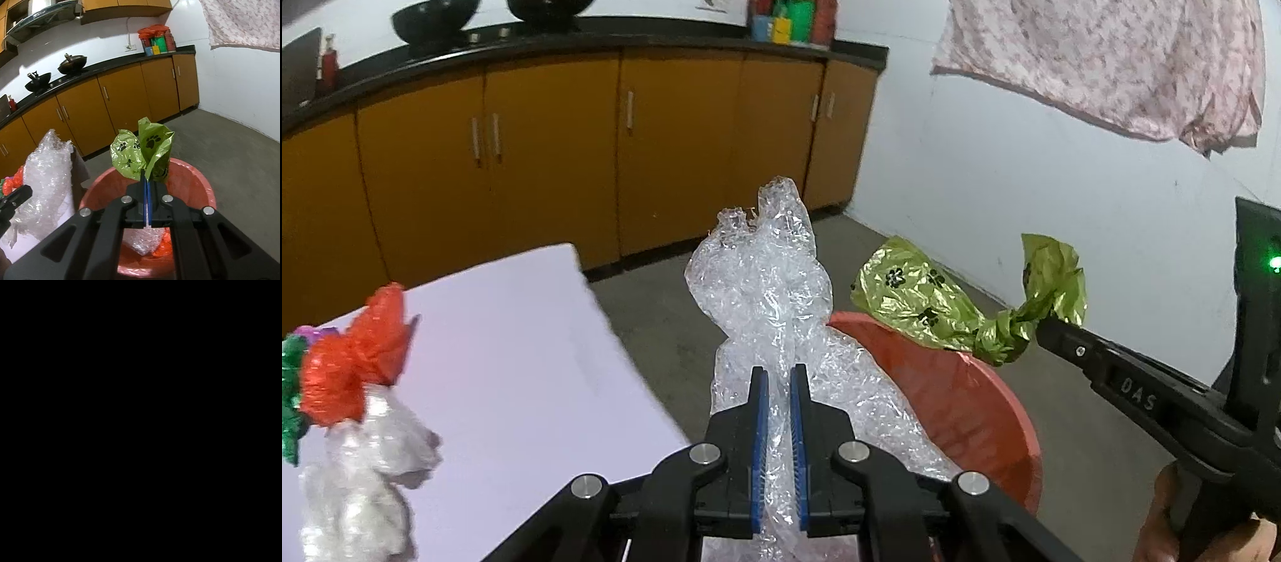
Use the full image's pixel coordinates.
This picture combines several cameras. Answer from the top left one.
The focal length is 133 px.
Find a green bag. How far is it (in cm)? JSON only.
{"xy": [144, 151], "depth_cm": 12.2}
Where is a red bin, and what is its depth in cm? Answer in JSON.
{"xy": [209, 195], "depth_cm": 20.6}
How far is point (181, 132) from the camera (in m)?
1.266
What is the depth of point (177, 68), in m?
1.230
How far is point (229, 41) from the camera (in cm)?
77.2
